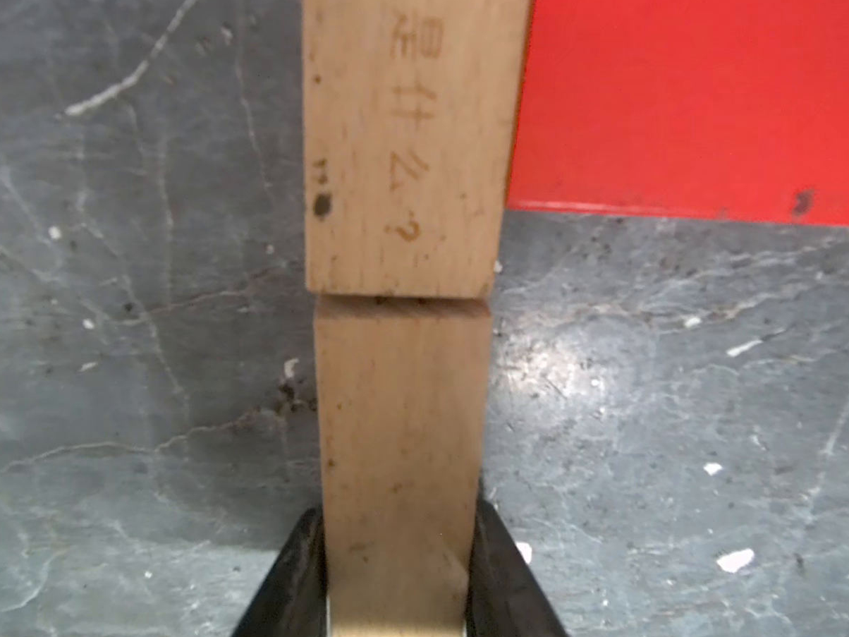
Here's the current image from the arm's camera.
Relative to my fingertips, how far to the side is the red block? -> 41 mm right
